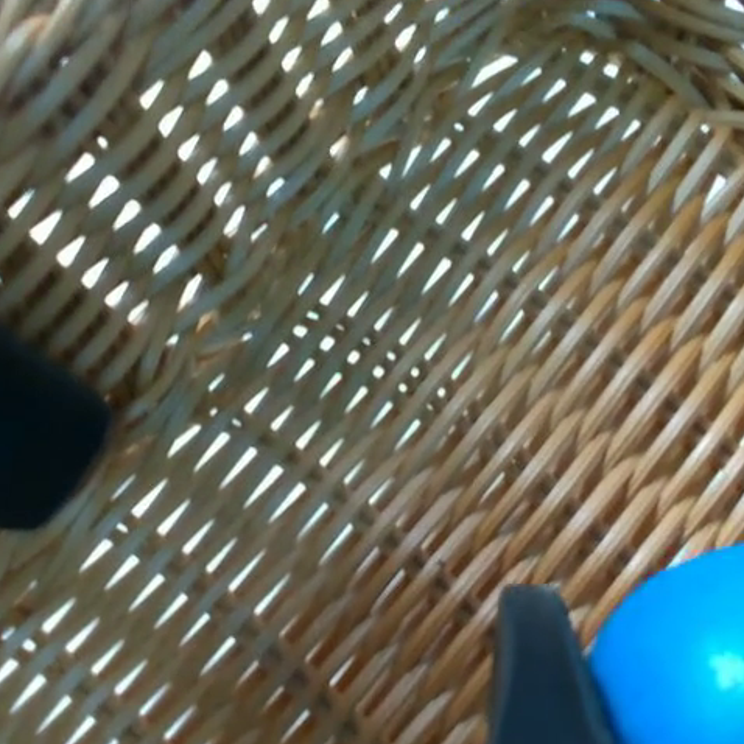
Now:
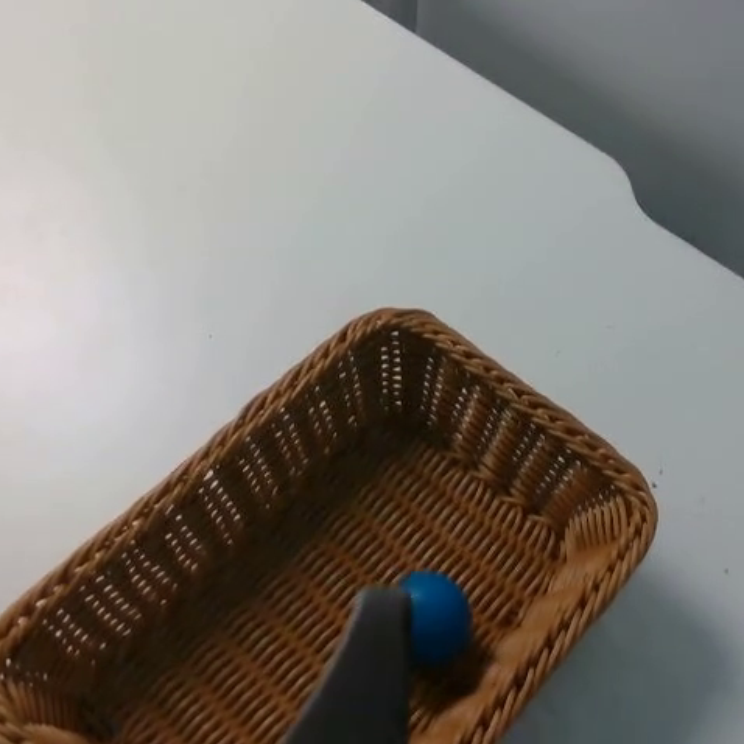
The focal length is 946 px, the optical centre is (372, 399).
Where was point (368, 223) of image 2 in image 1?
out of view
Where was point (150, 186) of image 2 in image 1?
out of view
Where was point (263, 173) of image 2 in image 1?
out of view
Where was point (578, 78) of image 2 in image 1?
out of view
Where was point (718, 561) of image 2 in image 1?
out of view
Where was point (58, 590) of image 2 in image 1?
out of view
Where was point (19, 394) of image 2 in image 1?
out of view
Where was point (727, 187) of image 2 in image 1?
out of view
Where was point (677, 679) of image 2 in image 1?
out of view
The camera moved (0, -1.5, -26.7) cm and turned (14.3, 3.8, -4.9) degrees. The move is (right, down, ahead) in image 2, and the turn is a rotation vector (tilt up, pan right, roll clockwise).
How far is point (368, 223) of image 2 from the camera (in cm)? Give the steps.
Same point in image 1: out of view, so can't triangulate
Estimated depth ≈ 65.6 cm
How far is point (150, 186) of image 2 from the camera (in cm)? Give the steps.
Same point in image 1: out of view, so can't triangulate
Estimated depth ≈ 67.1 cm
